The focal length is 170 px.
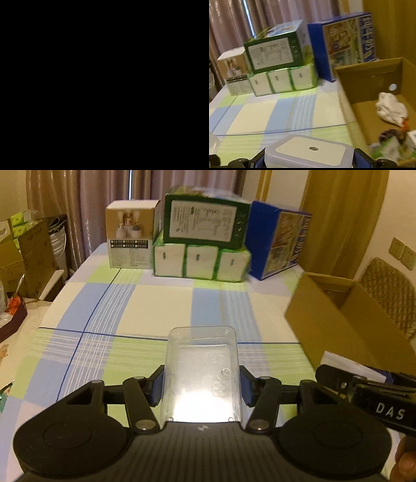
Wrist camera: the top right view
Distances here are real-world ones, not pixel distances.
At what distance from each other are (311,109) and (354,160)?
447mm

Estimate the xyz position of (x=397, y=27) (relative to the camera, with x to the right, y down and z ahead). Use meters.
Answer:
(0.410, -0.287, 0.774)

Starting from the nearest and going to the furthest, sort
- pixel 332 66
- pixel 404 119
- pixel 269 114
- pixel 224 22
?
1. pixel 404 119
2. pixel 269 114
3. pixel 332 66
4. pixel 224 22

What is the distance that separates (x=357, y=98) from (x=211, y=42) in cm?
161.1

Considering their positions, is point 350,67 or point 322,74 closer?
point 350,67

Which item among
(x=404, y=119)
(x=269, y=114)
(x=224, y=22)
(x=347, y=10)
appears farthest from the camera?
(x=224, y=22)

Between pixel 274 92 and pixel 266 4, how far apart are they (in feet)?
3.685

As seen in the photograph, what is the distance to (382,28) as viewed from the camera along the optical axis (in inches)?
30.74

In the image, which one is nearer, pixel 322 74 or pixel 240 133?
pixel 240 133

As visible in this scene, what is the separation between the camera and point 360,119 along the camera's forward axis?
475 millimetres

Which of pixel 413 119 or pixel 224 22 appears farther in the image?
pixel 224 22

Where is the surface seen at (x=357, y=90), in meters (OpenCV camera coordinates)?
(0.133, 0.019, 0.519)

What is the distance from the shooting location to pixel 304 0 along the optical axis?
147.1 centimetres

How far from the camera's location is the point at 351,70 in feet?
1.596

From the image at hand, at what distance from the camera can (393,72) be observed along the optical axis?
496 millimetres

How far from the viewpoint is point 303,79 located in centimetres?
65.9

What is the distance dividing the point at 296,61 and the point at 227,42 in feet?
4.277

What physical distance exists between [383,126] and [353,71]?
169mm

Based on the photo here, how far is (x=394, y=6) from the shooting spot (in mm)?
727

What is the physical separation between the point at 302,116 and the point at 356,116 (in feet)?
0.539

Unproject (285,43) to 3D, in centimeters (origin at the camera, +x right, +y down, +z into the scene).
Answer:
(-9.3, -14.1, 60.3)

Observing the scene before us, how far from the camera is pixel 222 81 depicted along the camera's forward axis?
1746 millimetres

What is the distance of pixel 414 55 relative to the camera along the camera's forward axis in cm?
83.7
